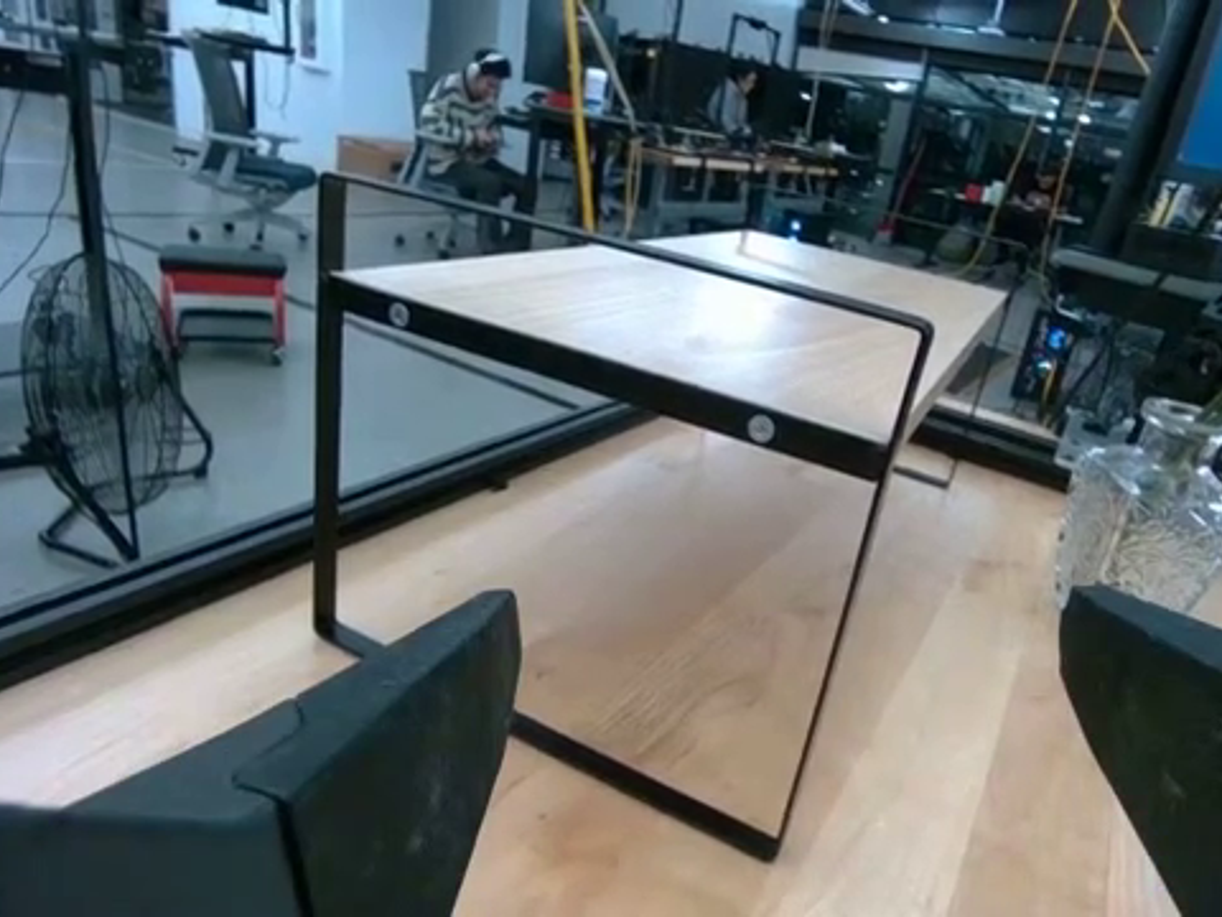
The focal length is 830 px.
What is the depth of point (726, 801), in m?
0.293
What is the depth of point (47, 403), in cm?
156.0
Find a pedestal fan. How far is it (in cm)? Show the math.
Pixel: (108, 411)
Edges: (29, 417), (184, 401)
Apparent span = √((184 - 29)² + (417 - 401)²) = 156 px
Actual span ≈ 33.2 cm
Depth = focal length × actual span / apparent span = 830 × 33.2 / 156 = 176.6 cm
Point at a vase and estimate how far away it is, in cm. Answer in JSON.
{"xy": [1154, 523], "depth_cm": 40.3}
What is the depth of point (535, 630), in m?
0.366
